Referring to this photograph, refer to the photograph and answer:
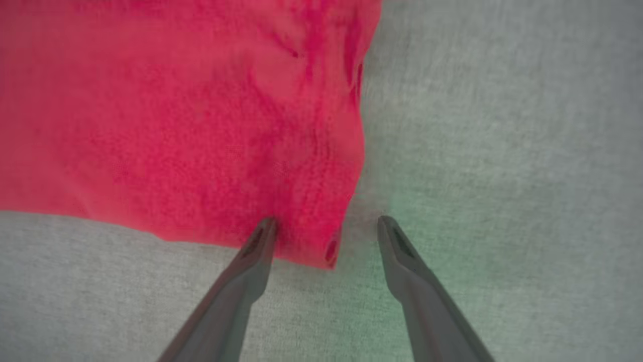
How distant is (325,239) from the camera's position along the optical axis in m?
0.10

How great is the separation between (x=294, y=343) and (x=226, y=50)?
130 mm

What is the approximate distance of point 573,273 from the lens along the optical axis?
11.0 cm

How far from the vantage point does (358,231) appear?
0.355 ft

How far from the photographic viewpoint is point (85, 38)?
9.3 centimetres

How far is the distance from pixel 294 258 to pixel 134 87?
94mm

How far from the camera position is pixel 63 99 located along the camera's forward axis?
96 millimetres

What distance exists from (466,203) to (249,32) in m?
0.11

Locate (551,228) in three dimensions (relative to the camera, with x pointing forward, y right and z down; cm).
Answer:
(10.8, 10.3, 2.2)

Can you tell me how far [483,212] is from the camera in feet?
0.35

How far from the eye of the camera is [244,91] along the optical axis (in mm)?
95

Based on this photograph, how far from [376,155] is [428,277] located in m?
0.05

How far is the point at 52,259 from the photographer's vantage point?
11.4 centimetres

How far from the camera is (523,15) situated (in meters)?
0.10

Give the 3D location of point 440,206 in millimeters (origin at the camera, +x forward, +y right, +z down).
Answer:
(107, 52, 12)

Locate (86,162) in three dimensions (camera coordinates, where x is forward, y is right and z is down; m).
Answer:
(0.099, -0.097, -0.007)

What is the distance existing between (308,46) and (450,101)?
2.46 inches

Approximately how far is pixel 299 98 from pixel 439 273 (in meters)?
0.10
